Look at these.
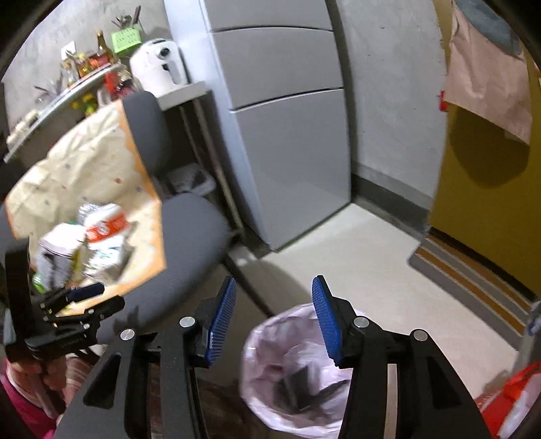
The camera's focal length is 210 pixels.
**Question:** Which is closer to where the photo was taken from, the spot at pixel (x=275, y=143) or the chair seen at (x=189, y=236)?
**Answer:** the chair seen at (x=189, y=236)

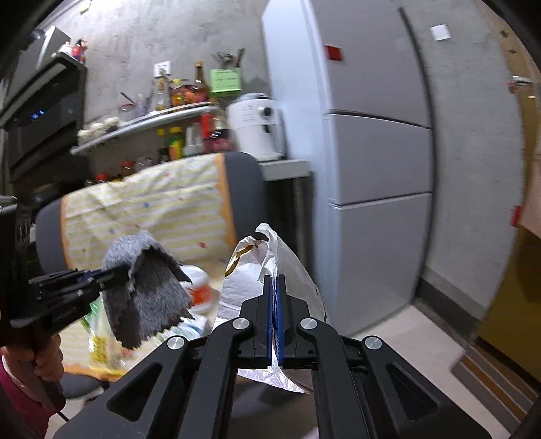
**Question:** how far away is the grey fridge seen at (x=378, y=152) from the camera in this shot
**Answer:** roughly 55.5 centimeters

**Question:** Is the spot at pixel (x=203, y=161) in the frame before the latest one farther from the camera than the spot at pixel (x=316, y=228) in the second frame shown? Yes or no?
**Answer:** yes

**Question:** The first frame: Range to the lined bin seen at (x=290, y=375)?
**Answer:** roughly 40.4 centimeters

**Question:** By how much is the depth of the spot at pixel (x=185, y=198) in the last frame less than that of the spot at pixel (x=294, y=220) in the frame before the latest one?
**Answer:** 37.8 centimeters

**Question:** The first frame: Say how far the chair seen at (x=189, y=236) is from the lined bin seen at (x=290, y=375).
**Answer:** roughly 38.6 centimeters

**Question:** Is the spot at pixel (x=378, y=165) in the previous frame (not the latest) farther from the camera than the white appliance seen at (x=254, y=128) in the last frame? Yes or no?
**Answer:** yes

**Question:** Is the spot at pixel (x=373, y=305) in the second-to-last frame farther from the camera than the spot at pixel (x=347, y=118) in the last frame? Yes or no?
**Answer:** yes

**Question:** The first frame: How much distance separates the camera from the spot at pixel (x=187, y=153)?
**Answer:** roughly 100.9 centimeters

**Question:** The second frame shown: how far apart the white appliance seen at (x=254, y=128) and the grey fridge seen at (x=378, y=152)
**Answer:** roughly 47.7 centimeters

